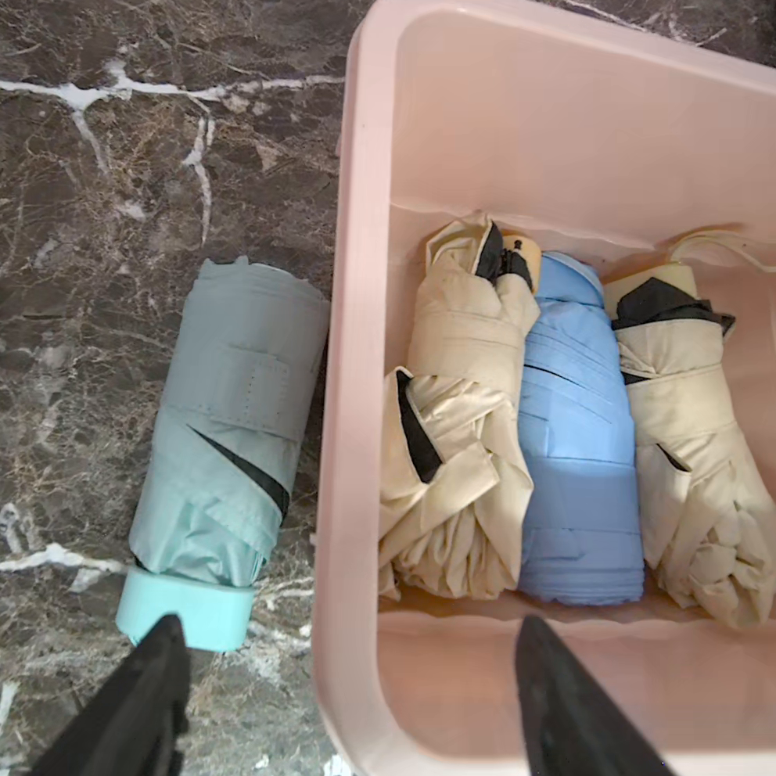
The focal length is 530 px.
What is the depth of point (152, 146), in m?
0.289
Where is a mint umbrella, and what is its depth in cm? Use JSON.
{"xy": [225, 437], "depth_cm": 22.5}
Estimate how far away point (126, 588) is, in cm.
21.8
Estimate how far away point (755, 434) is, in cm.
29.7
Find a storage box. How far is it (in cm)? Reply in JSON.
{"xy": [353, 285], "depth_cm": 13.6}
